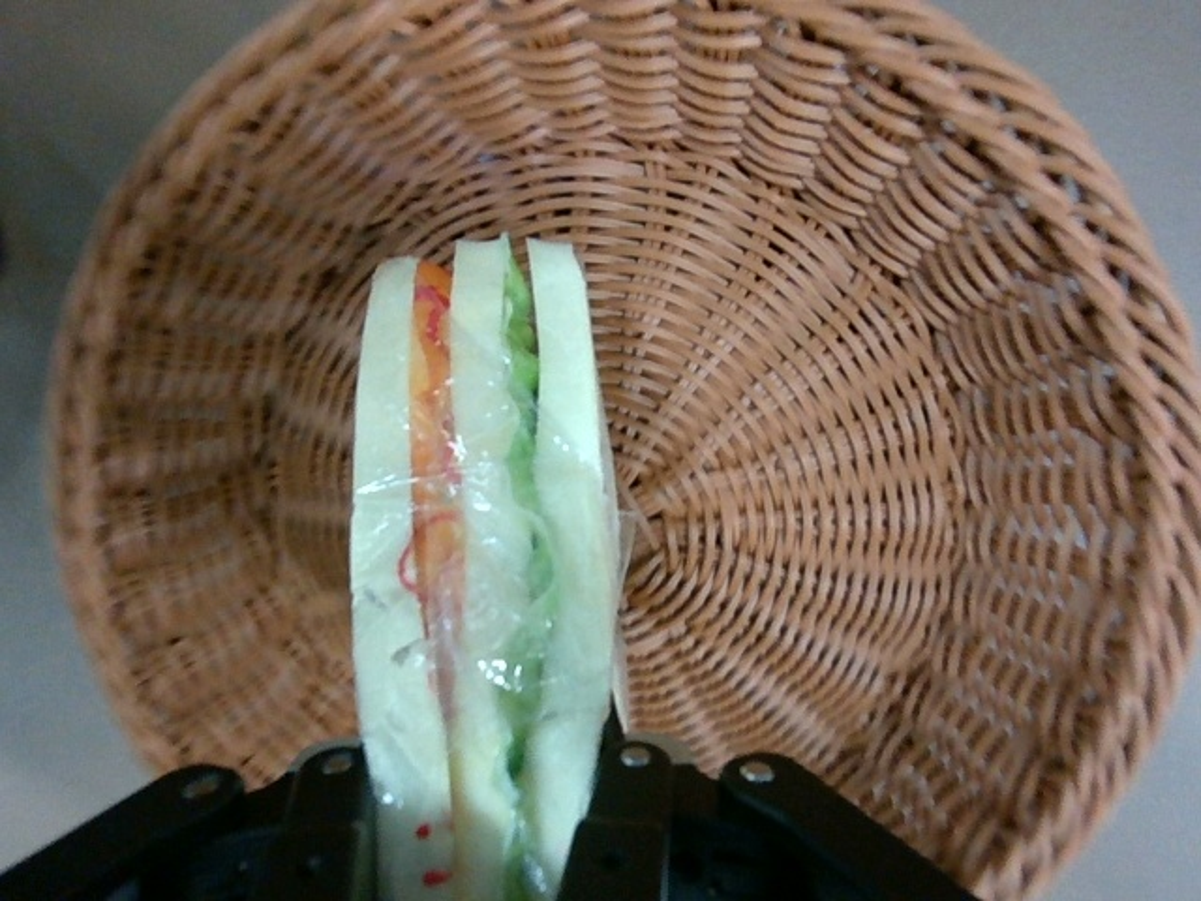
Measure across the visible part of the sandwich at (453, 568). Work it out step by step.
Actual size: about 4.5 cm
Edge pixels: (349, 568), (620, 568)
Apparent size = 620 - 349 = 271 px
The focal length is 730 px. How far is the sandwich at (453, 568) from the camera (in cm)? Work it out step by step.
Distance = focal length * actual size / apparent size = 730 * 4.5 / 271 = 12.1 cm
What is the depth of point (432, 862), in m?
0.111
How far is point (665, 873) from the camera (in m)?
0.092
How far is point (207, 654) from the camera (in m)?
0.225
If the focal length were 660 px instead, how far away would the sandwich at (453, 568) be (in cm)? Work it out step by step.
Distance = focal length * actual size / apparent size = 660 * 4.5 / 271 = 11.0 cm
